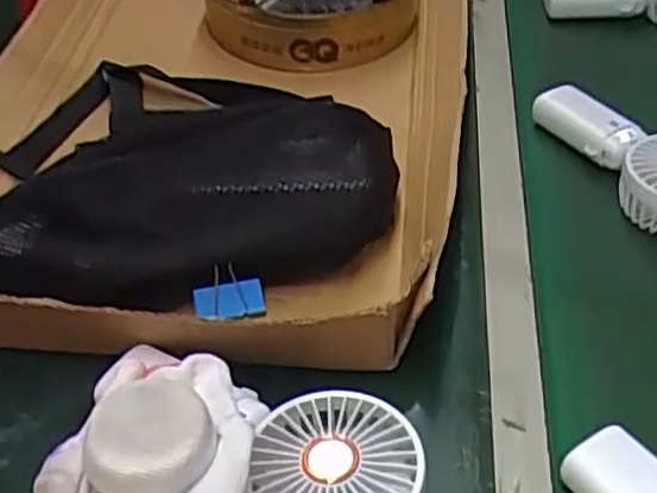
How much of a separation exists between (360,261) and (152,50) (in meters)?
0.337

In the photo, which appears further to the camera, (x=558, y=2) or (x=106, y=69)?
(x=558, y=2)

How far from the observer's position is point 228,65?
0.692m

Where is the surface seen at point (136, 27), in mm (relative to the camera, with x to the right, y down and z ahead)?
(-171, -195, 755)

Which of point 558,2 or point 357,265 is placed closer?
point 357,265

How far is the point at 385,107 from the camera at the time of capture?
70.9 cm

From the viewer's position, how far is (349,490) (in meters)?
0.381

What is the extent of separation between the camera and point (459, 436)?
0.444m

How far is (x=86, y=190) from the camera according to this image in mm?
488

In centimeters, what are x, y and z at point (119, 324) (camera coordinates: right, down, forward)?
(-11.1, 4.2, 44.3)

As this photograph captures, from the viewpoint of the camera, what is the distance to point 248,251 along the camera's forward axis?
0.499 m

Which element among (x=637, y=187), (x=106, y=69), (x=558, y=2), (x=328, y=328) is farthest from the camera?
(x=558, y=2)

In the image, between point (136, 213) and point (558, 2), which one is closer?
point (136, 213)

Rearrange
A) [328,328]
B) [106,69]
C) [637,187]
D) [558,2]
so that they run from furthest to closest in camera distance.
1. [558,2]
2. [106,69]
3. [637,187]
4. [328,328]

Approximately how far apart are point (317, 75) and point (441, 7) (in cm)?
13.3

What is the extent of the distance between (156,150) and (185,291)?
0.303 feet

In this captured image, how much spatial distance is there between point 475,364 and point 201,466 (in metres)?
0.234

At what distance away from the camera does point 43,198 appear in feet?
1.606

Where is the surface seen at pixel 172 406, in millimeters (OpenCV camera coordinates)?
(-54, 55, 284)

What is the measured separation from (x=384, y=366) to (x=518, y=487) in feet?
0.324

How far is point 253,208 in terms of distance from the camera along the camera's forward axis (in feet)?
1.678

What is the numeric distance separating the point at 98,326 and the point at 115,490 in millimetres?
180

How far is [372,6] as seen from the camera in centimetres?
67.4
